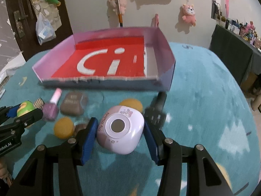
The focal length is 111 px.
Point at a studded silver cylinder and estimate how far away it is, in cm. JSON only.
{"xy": [38, 104], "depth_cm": 18.8}
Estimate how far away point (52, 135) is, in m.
0.157
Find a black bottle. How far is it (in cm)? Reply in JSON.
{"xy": [155, 111], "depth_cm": 14.9}
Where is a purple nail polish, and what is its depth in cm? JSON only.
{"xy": [51, 111], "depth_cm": 17.5}
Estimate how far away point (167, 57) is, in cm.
19.8
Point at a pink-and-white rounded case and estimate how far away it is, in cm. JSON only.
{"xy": [121, 132], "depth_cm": 9.7}
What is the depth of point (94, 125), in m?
0.104
